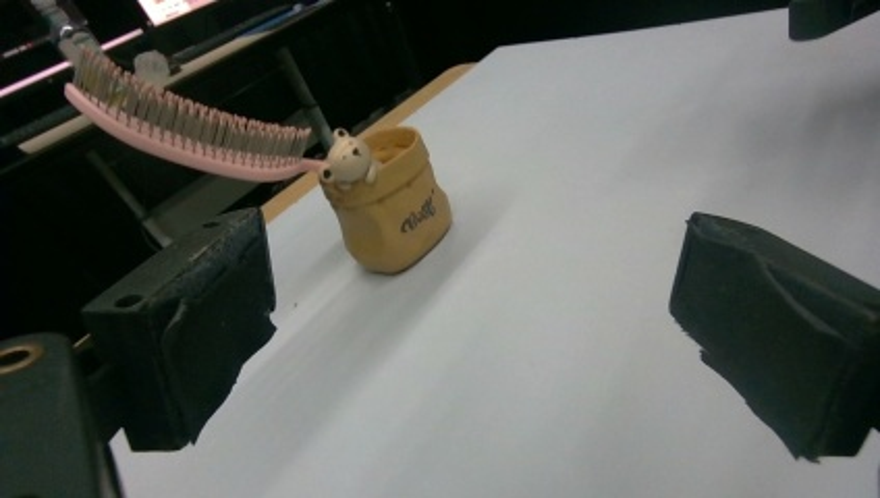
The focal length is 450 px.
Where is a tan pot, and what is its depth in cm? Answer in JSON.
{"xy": [391, 214], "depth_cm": 30.1}
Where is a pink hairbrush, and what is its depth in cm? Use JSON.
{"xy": [177, 129], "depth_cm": 22.8}
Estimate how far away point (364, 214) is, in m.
0.30
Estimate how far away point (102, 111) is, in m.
0.21
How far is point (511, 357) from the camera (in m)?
0.24
